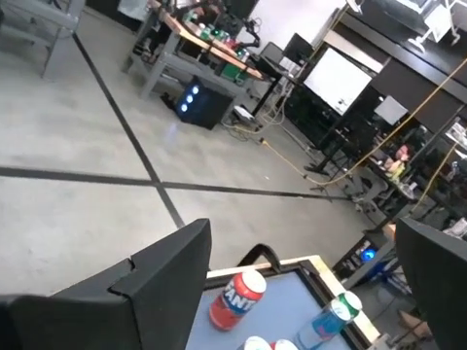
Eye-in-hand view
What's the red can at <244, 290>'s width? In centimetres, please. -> Approximately 6.2 cm.
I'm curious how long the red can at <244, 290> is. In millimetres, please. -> 133 mm.
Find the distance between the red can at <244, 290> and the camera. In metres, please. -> About 0.585 m from the camera.
